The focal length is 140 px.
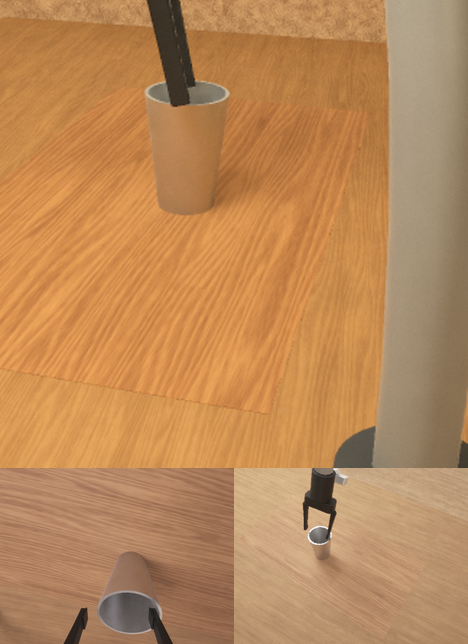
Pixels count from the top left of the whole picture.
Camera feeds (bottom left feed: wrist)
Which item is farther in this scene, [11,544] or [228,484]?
[11,544]

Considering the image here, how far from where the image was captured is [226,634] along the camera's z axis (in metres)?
0.32

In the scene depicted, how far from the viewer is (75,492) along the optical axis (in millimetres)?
200

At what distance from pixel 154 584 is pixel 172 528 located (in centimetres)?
11.5

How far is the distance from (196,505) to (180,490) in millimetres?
31

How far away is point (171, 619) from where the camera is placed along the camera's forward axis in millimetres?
311

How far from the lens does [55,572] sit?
281 millimetres

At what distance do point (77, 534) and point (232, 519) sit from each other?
237 millimetres

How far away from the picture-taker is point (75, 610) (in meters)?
0.34

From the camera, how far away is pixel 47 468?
0.19 metres

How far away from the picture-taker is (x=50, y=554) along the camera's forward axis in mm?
260

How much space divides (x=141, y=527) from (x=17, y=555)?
0.25 meters

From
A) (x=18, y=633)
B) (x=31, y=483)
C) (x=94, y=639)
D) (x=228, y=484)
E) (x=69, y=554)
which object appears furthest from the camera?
(x=18, y=633)

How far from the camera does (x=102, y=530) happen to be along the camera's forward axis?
0.736ft

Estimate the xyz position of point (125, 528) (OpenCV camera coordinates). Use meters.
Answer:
(0.013, -0.045, 0.218)

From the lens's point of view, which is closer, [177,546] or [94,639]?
[177,546]

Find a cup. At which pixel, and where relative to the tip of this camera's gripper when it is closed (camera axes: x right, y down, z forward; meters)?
(128, 605), offset (0.017, 0.009, 0.049)

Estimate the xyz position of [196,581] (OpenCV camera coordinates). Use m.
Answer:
(0.147, 0.047, 0.254)
